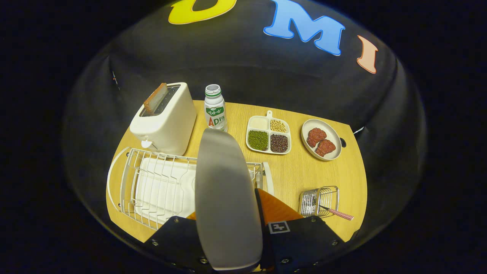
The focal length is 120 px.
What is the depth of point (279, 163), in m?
0.38
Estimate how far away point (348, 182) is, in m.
0.35
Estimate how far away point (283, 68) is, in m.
0.40
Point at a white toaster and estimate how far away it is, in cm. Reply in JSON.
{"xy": [161, 128], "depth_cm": 22.4}
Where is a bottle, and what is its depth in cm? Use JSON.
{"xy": [215, 115], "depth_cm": 30.8}
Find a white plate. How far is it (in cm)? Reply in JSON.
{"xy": [313, 123], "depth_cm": 48.3}
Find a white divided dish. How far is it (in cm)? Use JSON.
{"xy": [259, 122], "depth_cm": 45.4}
